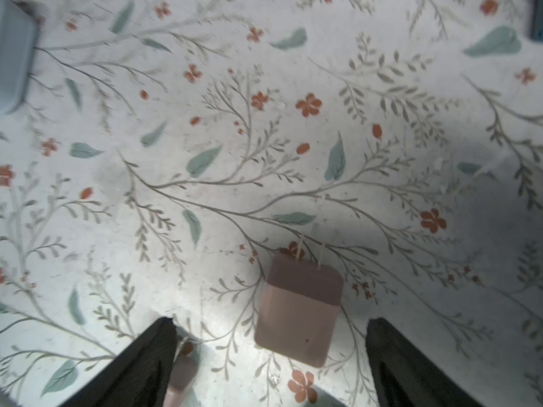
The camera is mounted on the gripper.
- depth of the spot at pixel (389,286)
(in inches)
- I'd say 5.5 in.
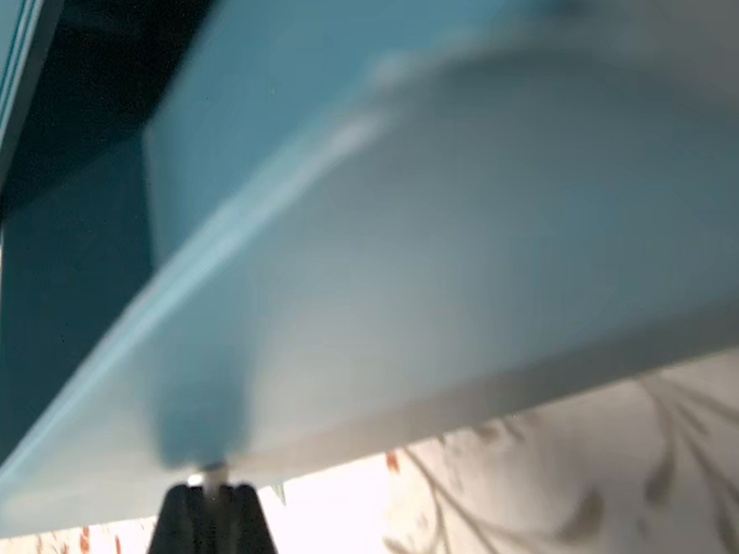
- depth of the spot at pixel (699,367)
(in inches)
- I'd say 3.6 in.
